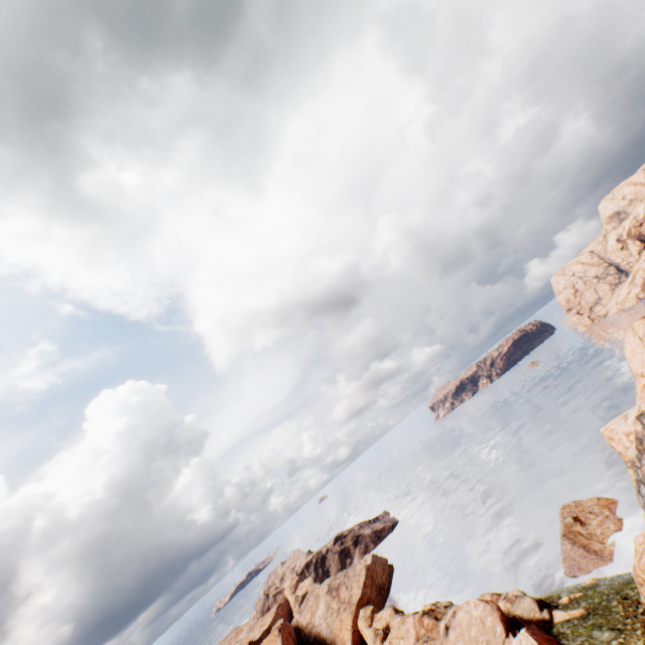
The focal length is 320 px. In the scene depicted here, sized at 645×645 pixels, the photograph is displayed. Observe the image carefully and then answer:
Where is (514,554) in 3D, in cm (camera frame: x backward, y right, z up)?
(-5366, 3194, -3865)

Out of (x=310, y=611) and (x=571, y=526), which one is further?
(x=310, y=611)

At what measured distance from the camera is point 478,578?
2165 inches

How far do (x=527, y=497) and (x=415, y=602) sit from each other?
30.2m

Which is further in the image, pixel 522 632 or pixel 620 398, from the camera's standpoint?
pixel 620 398

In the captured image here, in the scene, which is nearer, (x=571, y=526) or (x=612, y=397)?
(x=571, y=526)

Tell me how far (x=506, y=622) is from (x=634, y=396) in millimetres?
60087

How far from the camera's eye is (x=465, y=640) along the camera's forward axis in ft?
116

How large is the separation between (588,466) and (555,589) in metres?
27.0

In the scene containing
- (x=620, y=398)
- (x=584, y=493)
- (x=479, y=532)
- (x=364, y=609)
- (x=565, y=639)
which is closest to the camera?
(x=565, y=639)

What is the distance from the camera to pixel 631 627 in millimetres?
28672

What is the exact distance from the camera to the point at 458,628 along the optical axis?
36625mm

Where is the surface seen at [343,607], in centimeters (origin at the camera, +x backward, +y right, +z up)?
(-6856, 439, -6053)

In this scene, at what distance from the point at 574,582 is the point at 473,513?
37109mm

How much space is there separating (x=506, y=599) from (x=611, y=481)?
90.4 ft

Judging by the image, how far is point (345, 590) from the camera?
73.6 meters

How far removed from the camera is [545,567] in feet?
153

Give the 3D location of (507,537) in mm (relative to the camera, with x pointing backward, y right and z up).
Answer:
(-58906, 33779, -39302)

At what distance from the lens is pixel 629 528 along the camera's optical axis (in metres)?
42.2

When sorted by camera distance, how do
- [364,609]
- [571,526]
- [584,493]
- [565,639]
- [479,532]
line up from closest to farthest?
[565,639], [571,526], [584,493], [364,609], [479,532]

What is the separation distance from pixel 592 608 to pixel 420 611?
1867 cm

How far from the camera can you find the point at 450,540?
239 feet

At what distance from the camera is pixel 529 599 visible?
3872cm
